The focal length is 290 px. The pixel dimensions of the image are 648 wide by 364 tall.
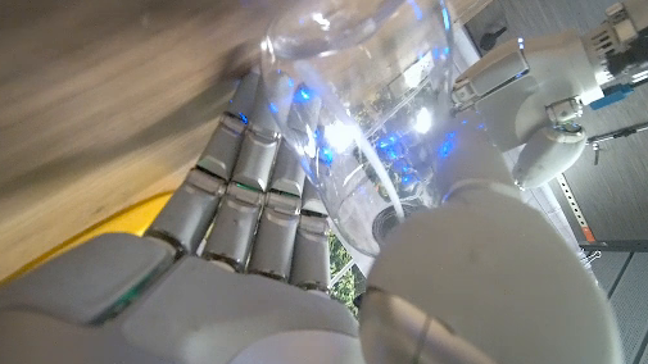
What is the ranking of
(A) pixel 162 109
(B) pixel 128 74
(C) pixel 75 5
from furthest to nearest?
(A) pixel 162 109
(B) pixel 128 74
(C) pixel 75 5

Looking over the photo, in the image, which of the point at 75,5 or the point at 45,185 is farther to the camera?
the point at 45,185

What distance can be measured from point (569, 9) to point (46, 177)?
1.944 meters

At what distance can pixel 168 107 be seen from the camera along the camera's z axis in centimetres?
9.5

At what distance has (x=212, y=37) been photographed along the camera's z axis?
0.080 meters

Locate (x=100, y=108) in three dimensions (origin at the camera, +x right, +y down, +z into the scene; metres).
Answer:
(-0.058, -0.017, 0.074)

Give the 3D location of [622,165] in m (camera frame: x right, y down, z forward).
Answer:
(1.569, -0.070, 1.583)

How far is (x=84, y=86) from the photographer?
2.54 inches

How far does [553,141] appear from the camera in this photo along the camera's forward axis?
272mm

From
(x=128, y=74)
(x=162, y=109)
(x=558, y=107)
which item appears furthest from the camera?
(x=558, y=107)

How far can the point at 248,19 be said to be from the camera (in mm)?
84

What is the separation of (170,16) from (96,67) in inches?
0.74

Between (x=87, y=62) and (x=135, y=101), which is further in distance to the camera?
(x=135, y=101)

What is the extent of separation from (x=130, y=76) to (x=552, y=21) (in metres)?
1.943

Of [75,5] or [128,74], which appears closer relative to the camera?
[75,5]

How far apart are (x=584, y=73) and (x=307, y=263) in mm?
282

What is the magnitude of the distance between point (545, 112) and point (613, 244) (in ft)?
7.163

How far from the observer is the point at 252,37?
94mm

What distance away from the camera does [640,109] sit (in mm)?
1455

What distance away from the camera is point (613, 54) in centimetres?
24.0

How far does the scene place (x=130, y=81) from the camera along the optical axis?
73mm

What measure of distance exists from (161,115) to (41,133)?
3.3 cm

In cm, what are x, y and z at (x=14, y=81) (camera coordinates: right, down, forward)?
(-5.7, -1.7, 5.3)
